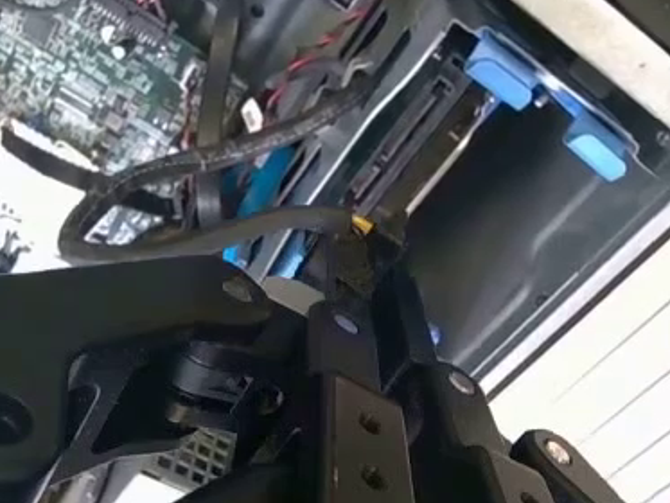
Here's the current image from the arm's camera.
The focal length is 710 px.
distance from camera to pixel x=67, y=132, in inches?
12.7 inches
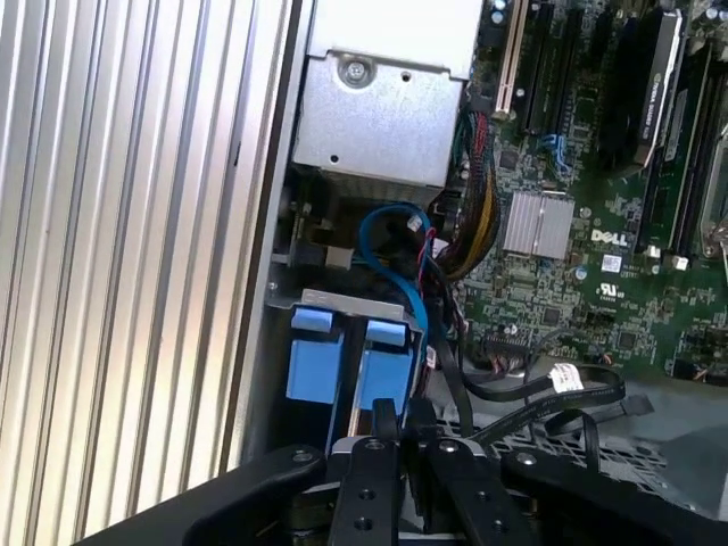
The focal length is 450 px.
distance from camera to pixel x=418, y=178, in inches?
7.1 inches
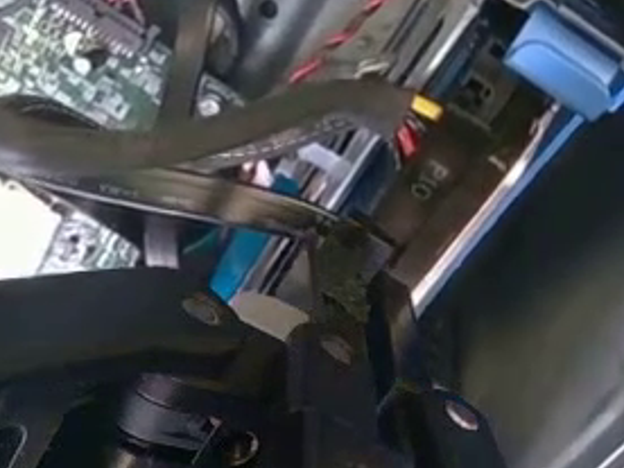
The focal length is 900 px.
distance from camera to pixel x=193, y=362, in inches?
4.0 inches
